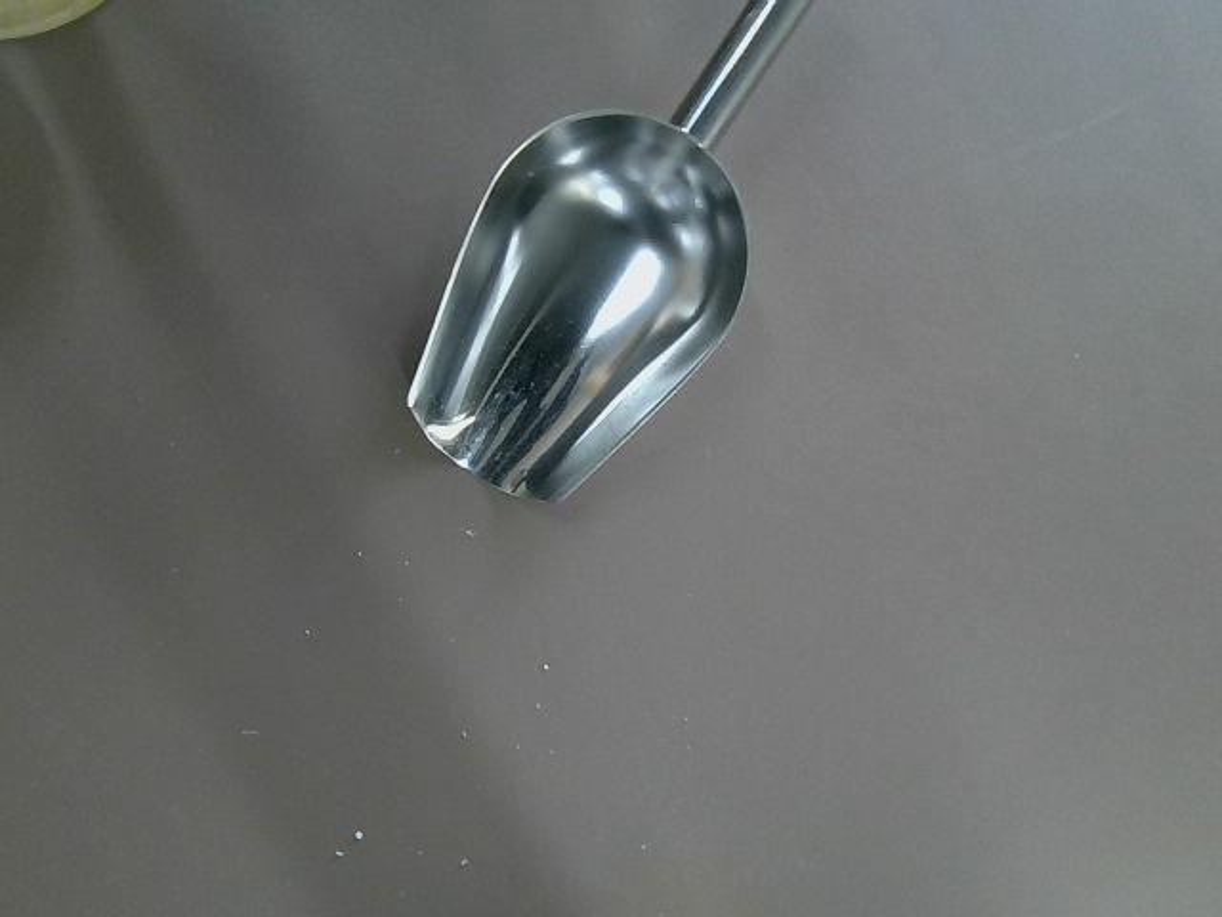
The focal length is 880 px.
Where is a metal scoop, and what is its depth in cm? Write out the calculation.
Location: (596, 287)
Edges: (495, 178), (743, 282)
Apparent span = sqrt((743 - 495)^2 + (282 - 178)^2) = 269 px
True span: about 9.3 cm
Depth = focal length * true span / apparent span = 880 * 9.3 / 269 = 30.4 cm
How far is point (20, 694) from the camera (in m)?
0.345
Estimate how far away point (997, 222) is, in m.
0.354
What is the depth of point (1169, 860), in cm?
37.9
